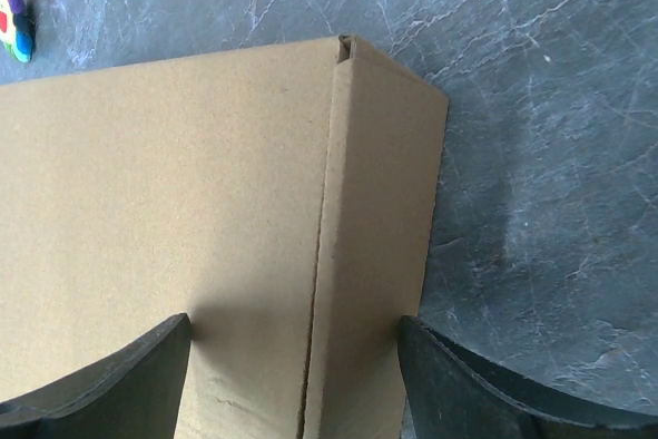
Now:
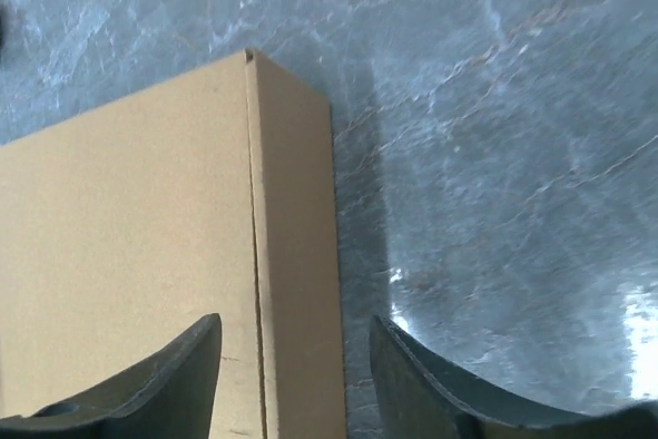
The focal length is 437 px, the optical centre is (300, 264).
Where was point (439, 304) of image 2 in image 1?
[527, 286]
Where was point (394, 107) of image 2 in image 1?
[451, 14]
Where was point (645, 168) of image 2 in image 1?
out of view
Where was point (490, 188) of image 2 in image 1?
[604, 111]
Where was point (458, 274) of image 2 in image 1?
[554, 243]
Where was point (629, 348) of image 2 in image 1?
out of view
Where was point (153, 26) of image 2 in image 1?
out of view
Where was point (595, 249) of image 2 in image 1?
out of view
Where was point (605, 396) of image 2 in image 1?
out of view
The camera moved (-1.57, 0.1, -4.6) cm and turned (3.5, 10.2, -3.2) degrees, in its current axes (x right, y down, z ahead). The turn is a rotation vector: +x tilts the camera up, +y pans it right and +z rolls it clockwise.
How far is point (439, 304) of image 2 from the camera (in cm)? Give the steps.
Match in image 1: (527, 286)
Lens distortion: small
Without the rotation = (527, 286) rotated by (-3.5, -10.2, 3.2) degrees = (434, 320)
Parallax in y = 320 - 304 = 16 px
Pixels from centre = 320 - 264 = 56 px
Depth = (focal length × move down - pixels from centre × move ahead) / parallax = (437 × 0.1 - 56 × (-4.6)) / 16 = (43.7 - (-257.6)) / 16 = 301.3 / 16 = 18.8 cm
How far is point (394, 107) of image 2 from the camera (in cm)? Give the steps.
Match in image 1: (451, 14)
Lens distortion: small
Without the rotation = (451, 14) rotated by (-3.5, -10.2, 3.2) degrees = (377, 64)
Parallax in y = 64 - 107 = -43 px
Pixels from centre = 64 - 264 = -200 px
Depth = (focal length × move down - pixels from centre × move ahead) / parallax = (437 × 0.1 - (-200) × (-4.6)) / (-43) = (43.7 - 920) / (-43) = -876.3 / (-43) = 20.4 cm
